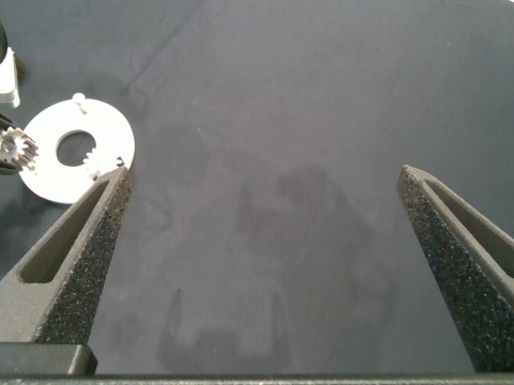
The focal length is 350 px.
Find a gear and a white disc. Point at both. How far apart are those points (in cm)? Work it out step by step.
Gear: pixel (11, 148), depth ~ 36.4 cm
White disc: pixel (59, 182), depth ~ 40.0 cm
Gap across the image ~ 4.9 cm
Depth gap = 40.0 - 36.4 = 3.6 cm
Total distance = sqrt(gap across the image**2 + depth gap**2) = sqrt(4.9**2 + 3.6**2) = 6.1 cm
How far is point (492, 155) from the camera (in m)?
0.443
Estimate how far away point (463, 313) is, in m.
0.087
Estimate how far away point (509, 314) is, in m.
0.072
